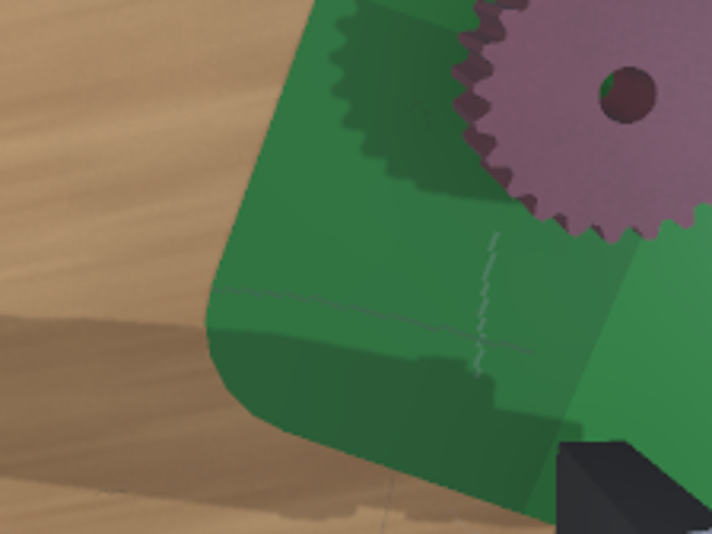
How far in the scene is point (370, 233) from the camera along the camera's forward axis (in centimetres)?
15.6

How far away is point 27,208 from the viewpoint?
15.2 cm

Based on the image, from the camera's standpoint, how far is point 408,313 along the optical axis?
0.523ft

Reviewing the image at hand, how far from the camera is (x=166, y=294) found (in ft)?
0.514

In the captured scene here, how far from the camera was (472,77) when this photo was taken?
0.457 feet

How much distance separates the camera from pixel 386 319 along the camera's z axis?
0.160 m

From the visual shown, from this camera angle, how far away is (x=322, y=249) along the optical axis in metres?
0.156

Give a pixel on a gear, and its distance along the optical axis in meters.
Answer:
(653, 109), 0.138 meters
